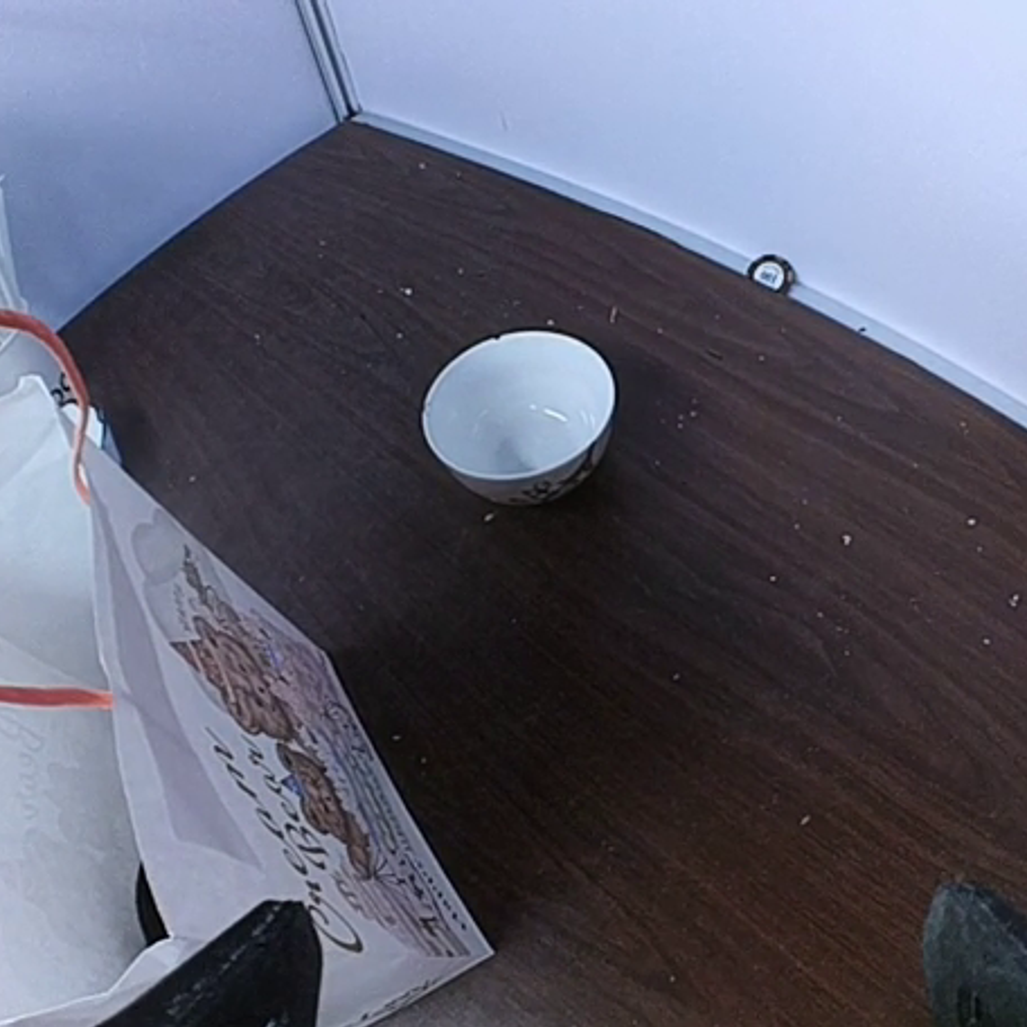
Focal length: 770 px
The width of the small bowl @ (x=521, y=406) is 11 cm.
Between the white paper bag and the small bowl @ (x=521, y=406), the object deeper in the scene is the small bowl.
